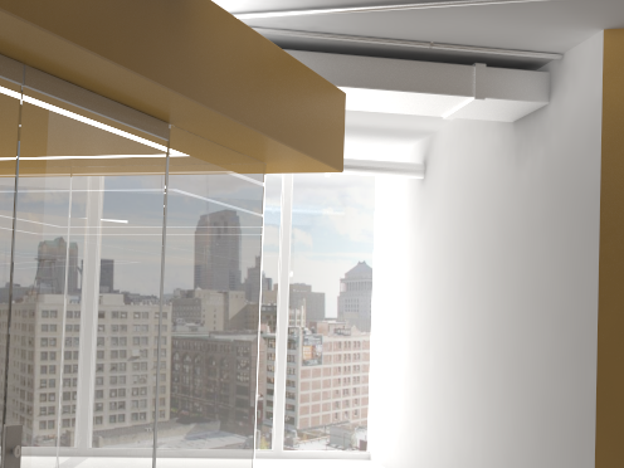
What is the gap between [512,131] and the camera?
1139 centimetres

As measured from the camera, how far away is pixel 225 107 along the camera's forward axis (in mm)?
7424

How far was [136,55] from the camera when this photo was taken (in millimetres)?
6296

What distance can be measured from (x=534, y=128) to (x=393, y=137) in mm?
4123

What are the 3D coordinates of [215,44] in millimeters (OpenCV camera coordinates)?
(-622, -1224, 7278)

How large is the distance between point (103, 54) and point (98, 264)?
4.84 ft

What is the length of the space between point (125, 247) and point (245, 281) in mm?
1941

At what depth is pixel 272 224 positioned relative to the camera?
16.9m

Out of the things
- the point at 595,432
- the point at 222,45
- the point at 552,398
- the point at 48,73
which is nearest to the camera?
the point at 48,73

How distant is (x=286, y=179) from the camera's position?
55.6 feet

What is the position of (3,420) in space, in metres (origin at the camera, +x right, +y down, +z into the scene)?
(-1.65, 1.00, 5.97)

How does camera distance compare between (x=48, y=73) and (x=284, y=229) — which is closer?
(x=48, y=73)

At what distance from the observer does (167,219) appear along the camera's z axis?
25.3 feet

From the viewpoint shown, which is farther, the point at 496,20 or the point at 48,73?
the point at 496,20

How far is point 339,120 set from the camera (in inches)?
379

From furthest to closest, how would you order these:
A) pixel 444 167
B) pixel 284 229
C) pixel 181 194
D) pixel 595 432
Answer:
1. pixel 284 229
2. pixel 444 167
3. pixel 595 432
4. pixel 181 194

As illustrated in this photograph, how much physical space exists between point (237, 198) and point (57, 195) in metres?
2.52

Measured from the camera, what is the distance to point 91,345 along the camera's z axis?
6.80 metres

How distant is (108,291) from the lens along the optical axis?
6.99m

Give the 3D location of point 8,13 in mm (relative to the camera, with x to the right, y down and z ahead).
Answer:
(-1393, -1012, 5187)

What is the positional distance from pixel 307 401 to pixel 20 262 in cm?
1103

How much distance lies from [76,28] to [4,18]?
1.69 feet
